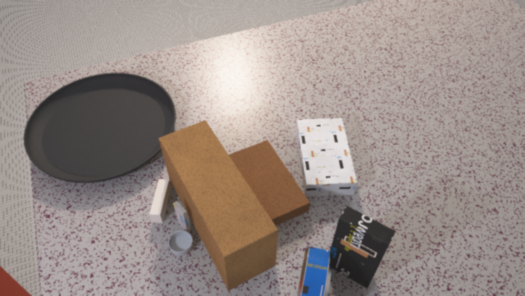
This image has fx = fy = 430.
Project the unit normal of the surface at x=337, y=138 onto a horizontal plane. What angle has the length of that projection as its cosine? 90 degrees.
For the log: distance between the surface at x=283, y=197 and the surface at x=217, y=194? 13 centimetres.
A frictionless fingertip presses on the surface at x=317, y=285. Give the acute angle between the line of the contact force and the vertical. 27 degrees.
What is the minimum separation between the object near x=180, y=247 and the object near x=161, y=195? 3 centimetres.
